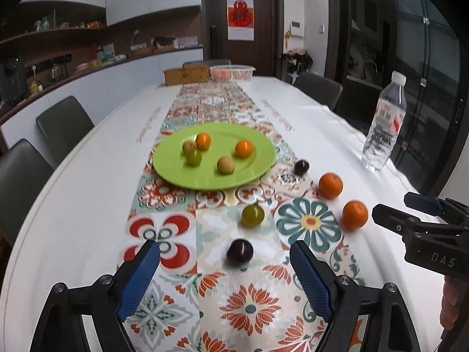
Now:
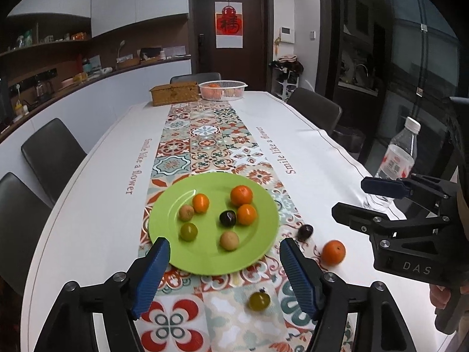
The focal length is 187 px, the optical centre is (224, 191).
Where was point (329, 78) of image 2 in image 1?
[337, 71]
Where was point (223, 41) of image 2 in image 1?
[235, 34]
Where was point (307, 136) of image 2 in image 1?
[309, 109]
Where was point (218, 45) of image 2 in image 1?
[229, 37]
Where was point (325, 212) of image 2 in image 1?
[322, 158]
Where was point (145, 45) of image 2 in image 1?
[159, 35]
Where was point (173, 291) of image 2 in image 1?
[166, 209]
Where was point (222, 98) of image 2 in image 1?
[231, 80]
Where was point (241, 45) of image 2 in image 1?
[252, 38]
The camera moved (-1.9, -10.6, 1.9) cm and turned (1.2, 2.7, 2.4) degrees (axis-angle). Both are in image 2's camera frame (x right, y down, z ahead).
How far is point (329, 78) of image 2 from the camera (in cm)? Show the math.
Match in image 1: (337, 71)
Lens distortion: too large to triangulate
Depth ≈ 142.0 cm
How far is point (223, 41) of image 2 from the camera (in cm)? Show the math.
Match in image 1: (235, 34)
Lens distortion: too large to triangulate
Depth ≈ 169.7 cm
